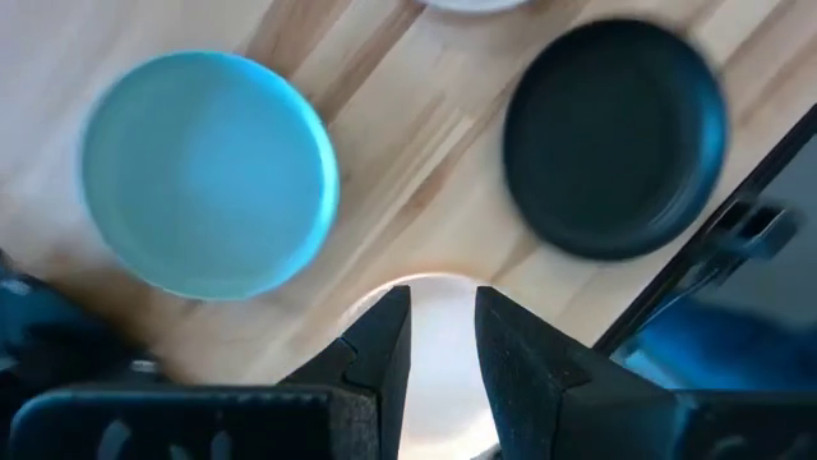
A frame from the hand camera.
- fingertips → the beige plate at (449, 432): 33 centimetres.
